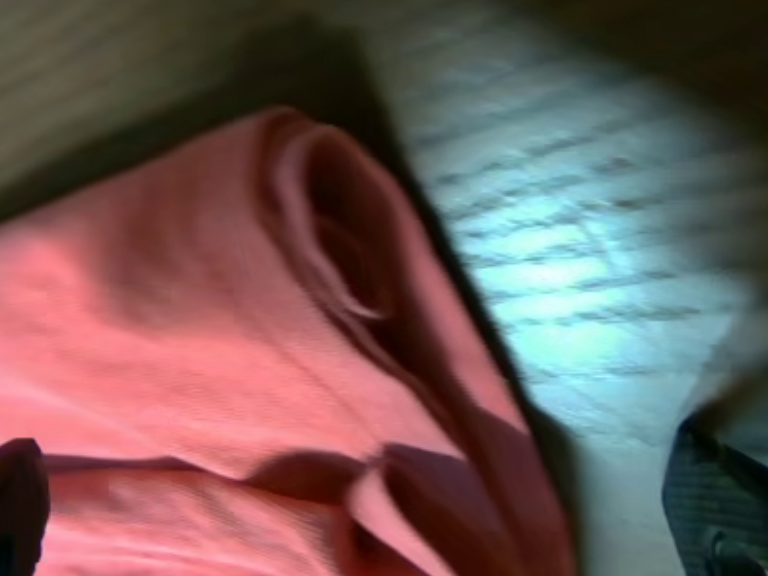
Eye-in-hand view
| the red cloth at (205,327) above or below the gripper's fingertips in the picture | above |
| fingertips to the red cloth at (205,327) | 38 mm |
